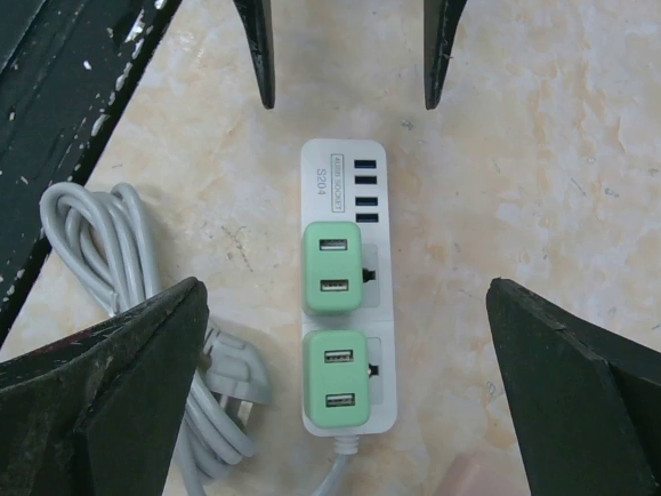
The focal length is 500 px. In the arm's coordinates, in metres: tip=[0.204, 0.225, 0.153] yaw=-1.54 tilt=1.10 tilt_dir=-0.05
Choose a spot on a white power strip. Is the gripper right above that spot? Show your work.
White power strip: pixel (340, 198)
Where the gripper would land: (328, 306)
Gap right in the image: about 0.011 m
Gap up in the image: about 0.062 m
Image right, in the arm's axes = (cos(yaw), sin(yaw)) = (cos(-1.54), sin(-1.54)) = (0.031, -1.000)
Image up, in the arm's axes = (-sin(yaw), cos(yaw)) = (1.000, 0.031)
Move = gap right * image right + gap up * image up = 0.011 * (0.031, -1.000) + 0.062 * (1.000, 0.031) = (0.062, -0.009) m
Target = tip + move = (0.204, 0.225) + (0.062, -0.009) = (0.266, 0.216) m
Distance to move = sqrt(0.062^2 + (-0.009)^2) = 0.063 m
Lined up (within 0.02 m)? 0.063 >= 0.02, so no
